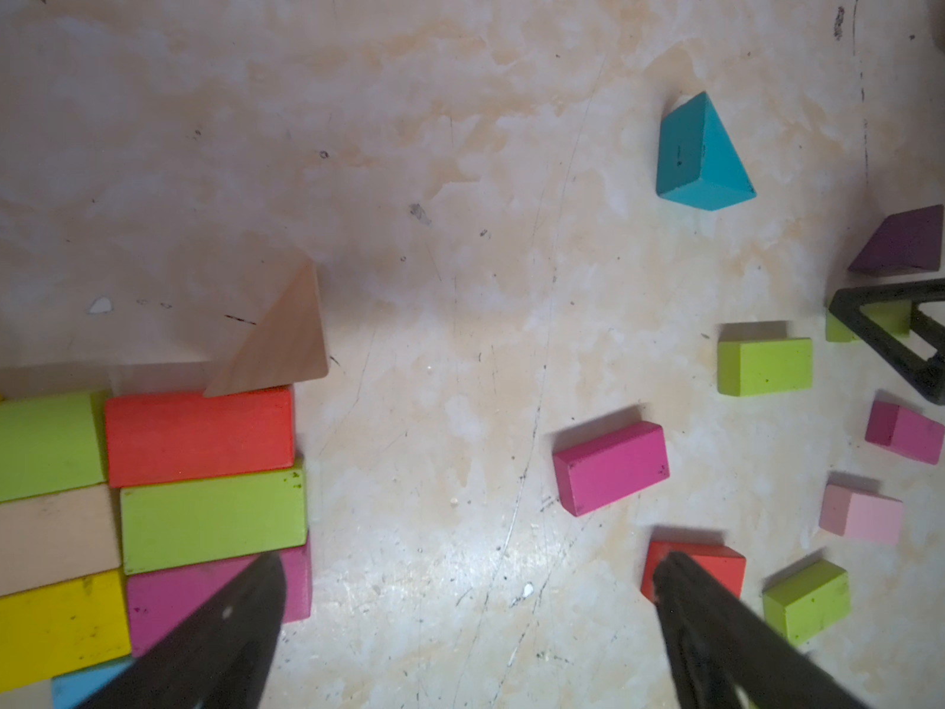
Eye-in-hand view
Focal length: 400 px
Relative to the TCP, is the wood wedge off to the right?
No
How deep is the wood wedge relative to the fingertips, in the gripper's pointing direction (mm)? Digits only.
65
